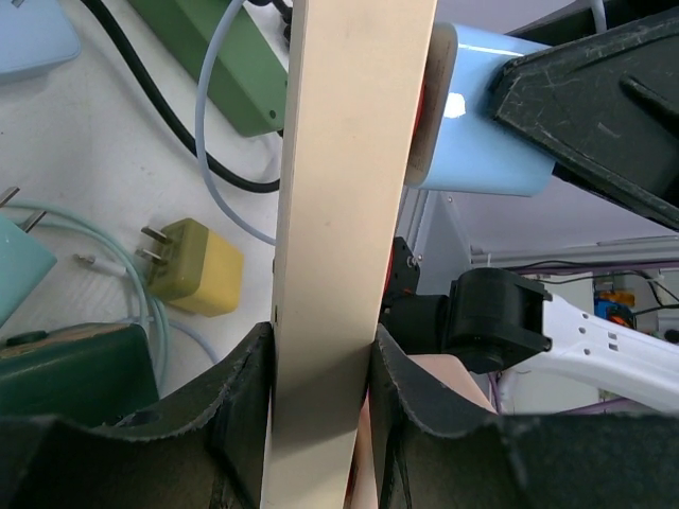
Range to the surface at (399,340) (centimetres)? 40.6 cm
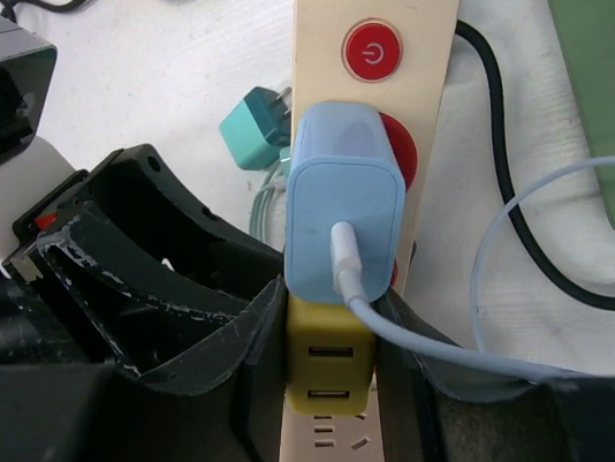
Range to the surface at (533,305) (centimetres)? 24.3 cm
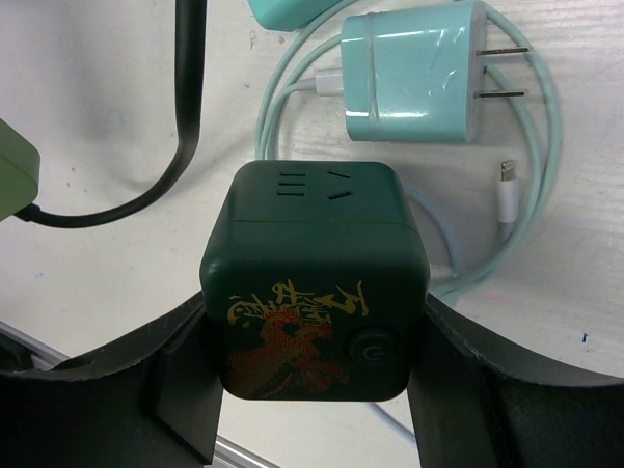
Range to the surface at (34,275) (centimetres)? 35.7 cm
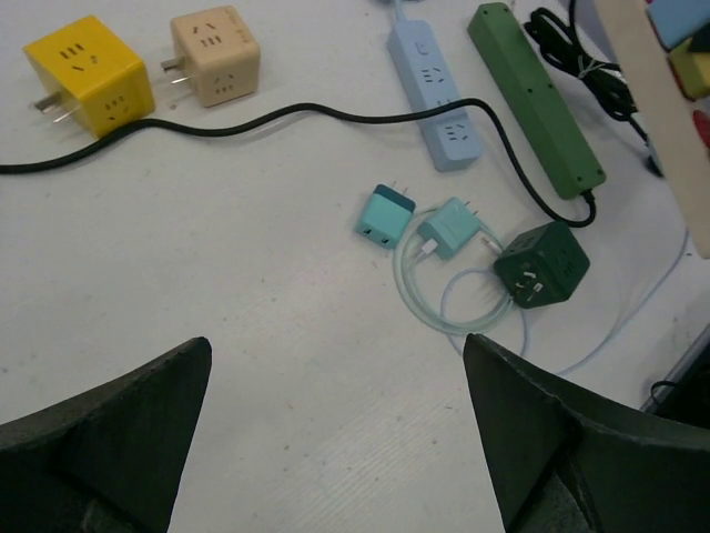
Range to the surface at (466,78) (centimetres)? 50.1 cm
